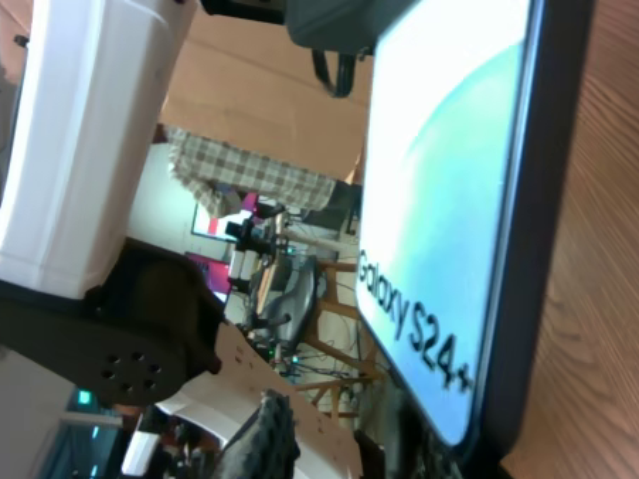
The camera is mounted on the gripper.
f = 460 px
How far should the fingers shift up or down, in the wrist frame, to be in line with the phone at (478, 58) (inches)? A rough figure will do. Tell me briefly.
A correction of 3 inches up.
